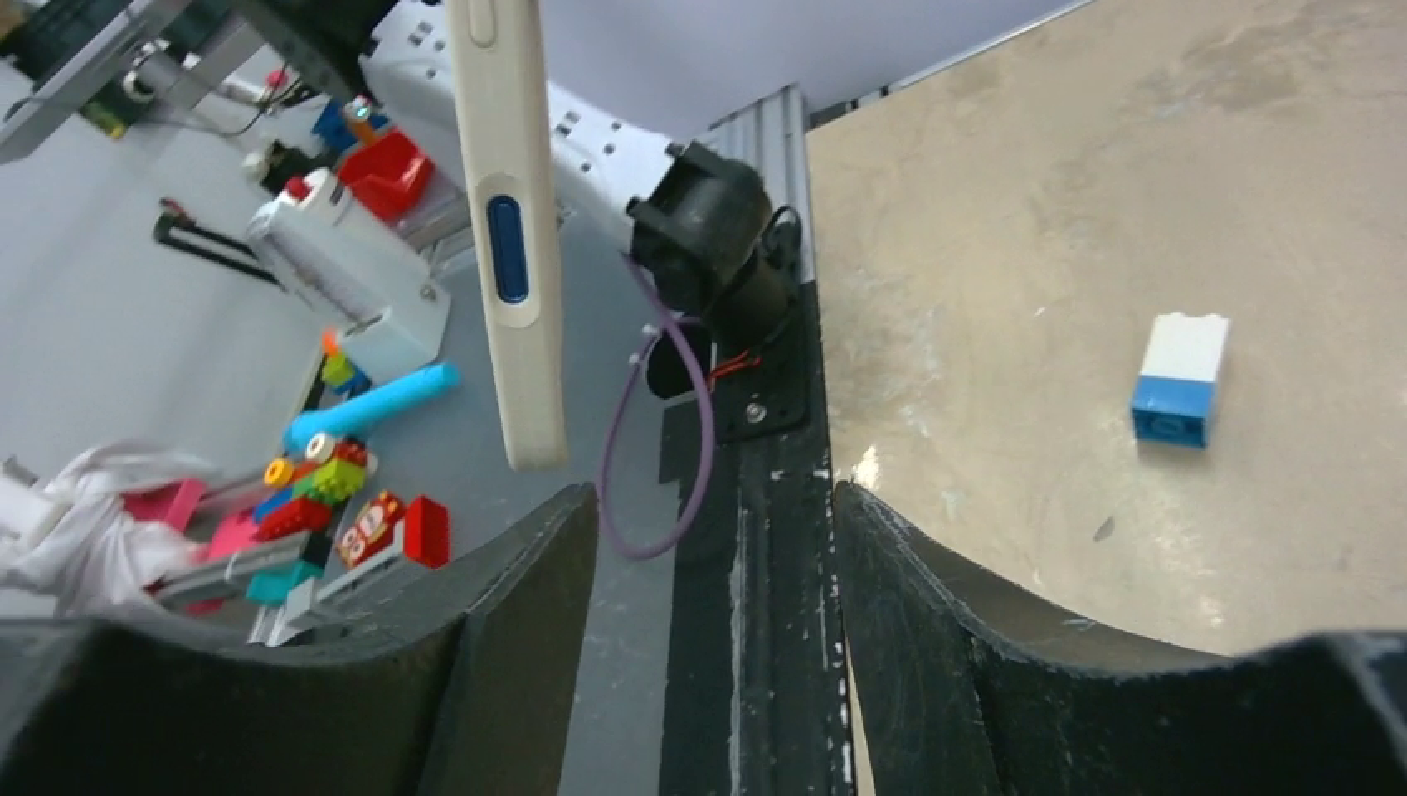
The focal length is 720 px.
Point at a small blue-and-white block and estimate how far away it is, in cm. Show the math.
Location: (1175, 393)
Endpoints: (1165, 441), (1189, 318)
Size in the image = √((1189 − 1165)² + (441 − 318)²) = 125 px
Physical size ≈ 6.3 cm
Depth = focal length × physical size ÷ size in the image = 720 × 6.3 ÷ 125 = 36.3 cm
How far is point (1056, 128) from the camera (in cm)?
51.2
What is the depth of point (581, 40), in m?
0.674
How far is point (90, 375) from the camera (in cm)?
206.2
